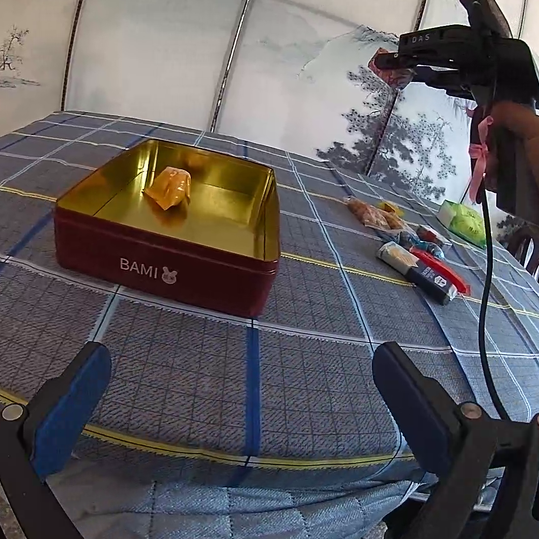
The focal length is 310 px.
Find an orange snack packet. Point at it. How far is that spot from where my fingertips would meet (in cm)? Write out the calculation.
Where the fingertips would meet: at (241, 335), depth ≈ 13.1 cm
Orange snack packet: at (169, 189), depth ≈ 33.2 cm
Ahead = object depth - fingertip depth = 33.2 - 13.1 = 20.1 cm
Right of the fingertips ≈ -8.0 cm
Down from the fingertips ≈ -10.6 cm
Straight-line distance = √(ahead² + right² + down²) = √(20.1² + (-8.0)² + (-10.6)²) = 24.1 cm
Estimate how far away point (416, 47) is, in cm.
19.0
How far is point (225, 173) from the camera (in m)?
0.418
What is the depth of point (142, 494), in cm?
16.1
